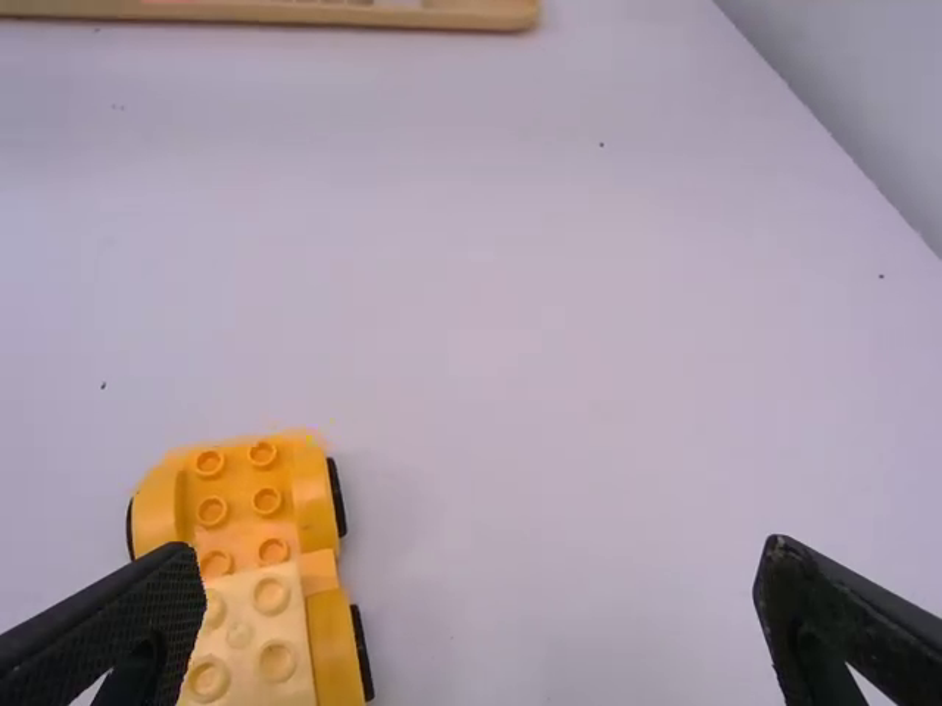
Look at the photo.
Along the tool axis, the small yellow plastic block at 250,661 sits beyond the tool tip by 0.023 meters.
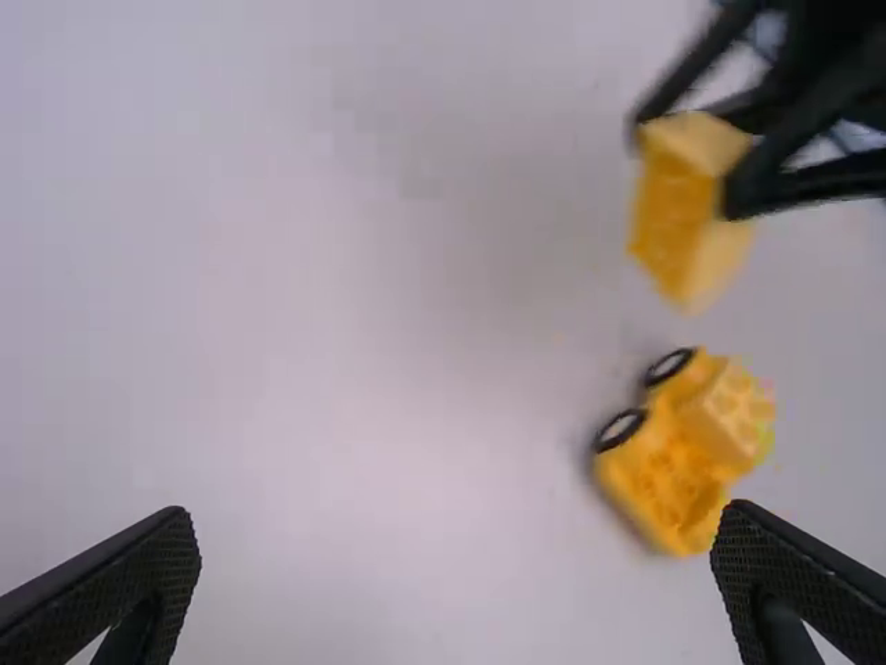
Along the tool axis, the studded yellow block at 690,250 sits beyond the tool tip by 0.072 meters.
